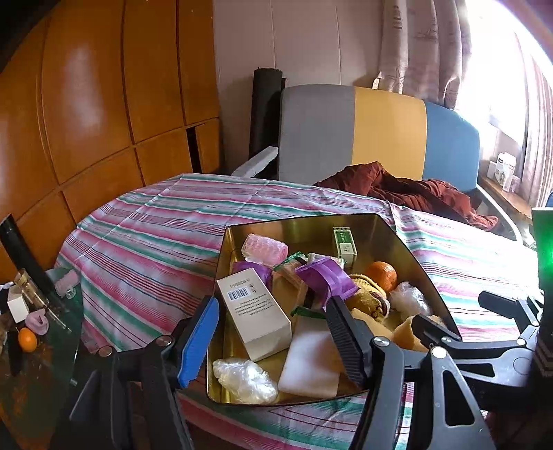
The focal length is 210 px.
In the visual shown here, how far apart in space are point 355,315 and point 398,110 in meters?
1.036

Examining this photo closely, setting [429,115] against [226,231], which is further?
[429,115]

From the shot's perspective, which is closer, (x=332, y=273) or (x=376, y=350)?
(x=376, y=350)

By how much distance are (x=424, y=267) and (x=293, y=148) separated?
891mm

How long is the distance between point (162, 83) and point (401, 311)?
1.208m

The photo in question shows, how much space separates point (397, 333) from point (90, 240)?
0.700 metres

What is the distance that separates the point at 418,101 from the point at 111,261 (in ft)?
4.393

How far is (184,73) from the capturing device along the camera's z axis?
823 millimetres

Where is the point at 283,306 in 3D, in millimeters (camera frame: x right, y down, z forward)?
(16, 88, 278)

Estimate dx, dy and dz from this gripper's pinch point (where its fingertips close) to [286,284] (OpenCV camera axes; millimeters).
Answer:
(22, 28, 179)

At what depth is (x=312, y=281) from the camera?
0.753 feet

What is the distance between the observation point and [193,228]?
0.447 metres

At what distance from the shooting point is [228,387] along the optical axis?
0.165 metres

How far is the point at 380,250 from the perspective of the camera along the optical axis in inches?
13.65

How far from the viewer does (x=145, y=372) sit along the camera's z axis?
0.184ft

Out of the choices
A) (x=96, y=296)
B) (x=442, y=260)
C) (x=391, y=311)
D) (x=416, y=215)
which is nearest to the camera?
(x=391, y=311)

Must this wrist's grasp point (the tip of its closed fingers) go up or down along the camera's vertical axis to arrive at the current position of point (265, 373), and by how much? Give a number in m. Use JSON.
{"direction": "down", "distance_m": 0.094}

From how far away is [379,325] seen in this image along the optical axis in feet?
0.613

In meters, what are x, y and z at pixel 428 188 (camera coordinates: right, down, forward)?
(0.511, -0.174, 0.541)

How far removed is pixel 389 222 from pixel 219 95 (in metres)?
1.376

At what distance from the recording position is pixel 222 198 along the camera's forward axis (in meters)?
0.551

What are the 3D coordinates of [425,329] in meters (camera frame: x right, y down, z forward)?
(0.110, 0.063, 0.112)

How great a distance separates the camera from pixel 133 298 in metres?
0.291

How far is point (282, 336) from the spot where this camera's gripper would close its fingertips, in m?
0.092

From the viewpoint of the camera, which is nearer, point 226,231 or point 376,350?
point 376,350

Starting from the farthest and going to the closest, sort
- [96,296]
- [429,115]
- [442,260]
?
[429,115], [442,260], [96,296]

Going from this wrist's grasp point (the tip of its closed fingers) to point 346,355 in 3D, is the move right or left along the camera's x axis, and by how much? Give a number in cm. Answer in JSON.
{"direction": "right", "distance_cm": 3.4}
